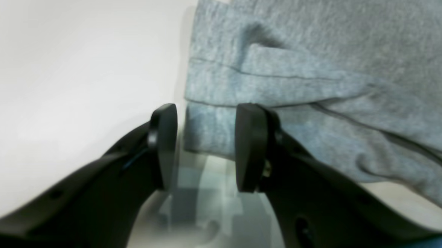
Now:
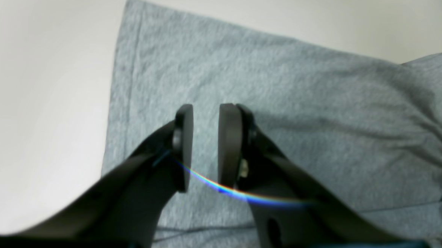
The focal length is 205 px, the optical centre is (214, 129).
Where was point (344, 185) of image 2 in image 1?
[415, 181]
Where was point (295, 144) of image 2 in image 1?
[381, 114]
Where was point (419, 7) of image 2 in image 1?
out of view
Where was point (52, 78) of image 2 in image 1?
out of view
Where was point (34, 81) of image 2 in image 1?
out of view
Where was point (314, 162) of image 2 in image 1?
[394, 144]
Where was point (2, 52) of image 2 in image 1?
out of view
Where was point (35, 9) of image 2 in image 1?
out of view
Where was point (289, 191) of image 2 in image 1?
on the gripper
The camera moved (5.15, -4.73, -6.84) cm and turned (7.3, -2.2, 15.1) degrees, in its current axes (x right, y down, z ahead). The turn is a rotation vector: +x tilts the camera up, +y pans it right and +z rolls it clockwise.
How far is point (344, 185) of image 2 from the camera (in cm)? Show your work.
Same point in image 1: (415, 181)
Lens distortion: too large to triangulate
Estimated depth ≈ 24.9 cm
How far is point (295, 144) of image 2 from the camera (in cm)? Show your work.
Same point in image 1: (381, 114)
Lens distortion: small
Without the rotation = (381, 114) rotated by (-7.3, 2.2, -15.1) degrees = (385, 95)
Shift in x = 385 - 295 = 90 px
Pixels from centre = 385 - 214 = 171 px
Depth = (focal length × move right - pixels from centre × move ahead) / shift = (205 × 5.15 - 171 × (-6.84)) / 90 = (1055.75 - (-1169.64)) / 90 = 2225.39 / 90 = 24.7 cm
